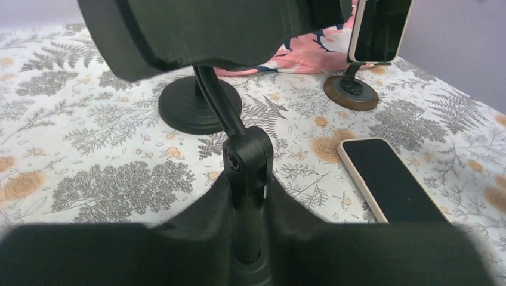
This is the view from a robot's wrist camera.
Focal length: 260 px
Input: How far sideways must you move the gripper to be aligned with the phone stand near <348, 92>? Report lengths in inches.
Output: For the phone stand near <348, 92>: 6.2 inches to the right.
Input: How far is the phone stand near <348, 92> in front of your fingers, counting only the gripper's forward direction? Report lengths in inches.
Output: That'd be 10.1 inches.
Input: Along the approach direction, how far is the beige case near <355, 175> past the fingertips? Report lengths in inches.
Output: 3.3 inches from the fingertips.
Input: Could you work out how far sideways the hand has to go to line up with the beige case near <355, 175>? Report lengths in inches.
Output: Just about 4.8 inches to the right.
